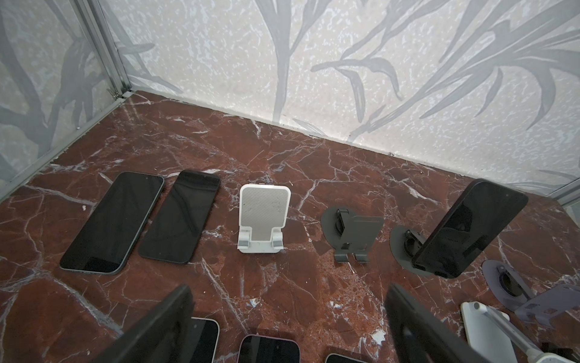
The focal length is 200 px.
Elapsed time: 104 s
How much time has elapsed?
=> 104 seconds
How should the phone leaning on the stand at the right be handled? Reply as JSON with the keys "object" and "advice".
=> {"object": "phone on the right-hand stand", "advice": "Grip it gently by its edges, avoid pressing on the screen, and lift it clear without tipping the stand."}
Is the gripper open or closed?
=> The gripper is open.
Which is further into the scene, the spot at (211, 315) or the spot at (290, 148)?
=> the spot at (290, 148)
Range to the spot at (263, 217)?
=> approximately 0.282 meters
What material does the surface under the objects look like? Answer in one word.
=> Marble
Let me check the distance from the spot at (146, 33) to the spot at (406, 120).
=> approximately 0.606 meters
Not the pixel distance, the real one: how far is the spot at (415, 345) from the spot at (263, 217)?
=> approximately 0.223 meters
